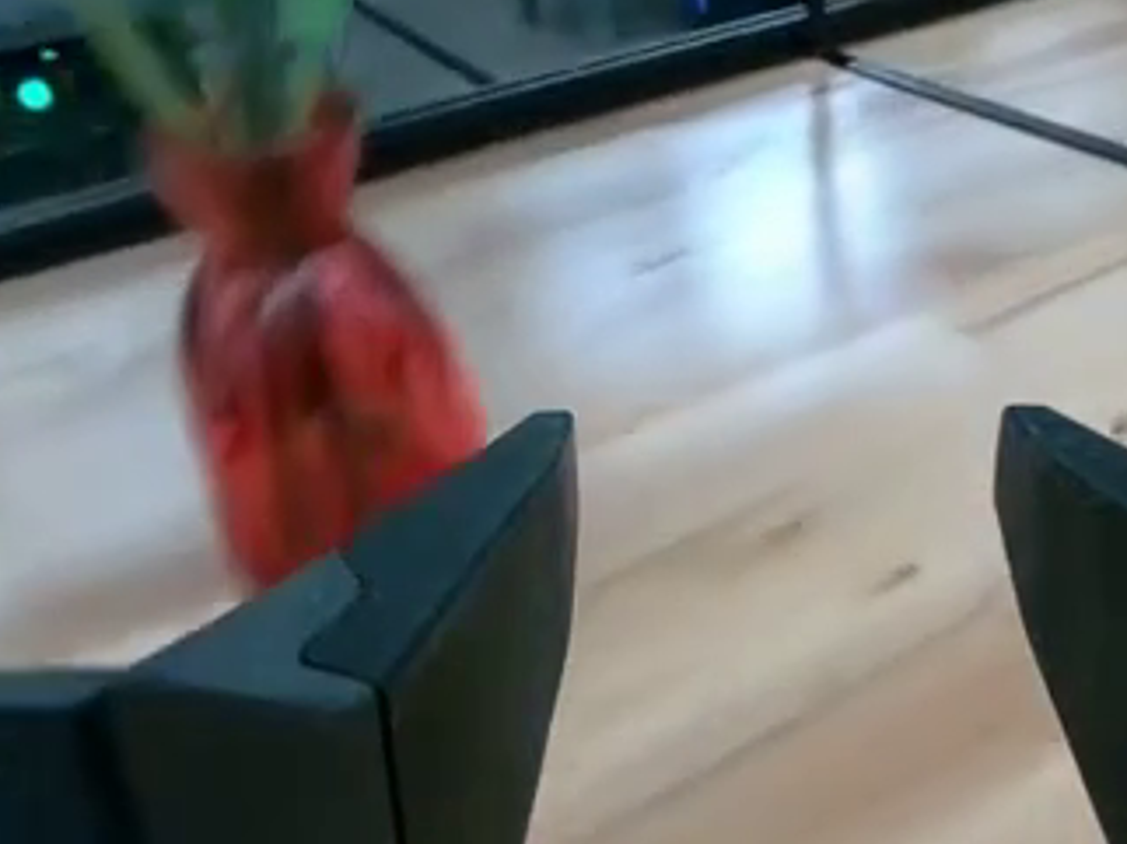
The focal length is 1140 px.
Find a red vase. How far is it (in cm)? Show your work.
Location: (327, 379)
Endpoints: (183, 369), (428, 308)
Span in the image = √((428 - 183)² + (369 - 308)²) = 252 px
True span ≈ 4.2 cm
Distance from the camera = focal length · true span / span in the image = 1140 · 4.2 / 252 = 19.0 cm
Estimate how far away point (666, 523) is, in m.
0.257
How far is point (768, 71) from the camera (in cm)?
55.3
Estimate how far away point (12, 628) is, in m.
0.244
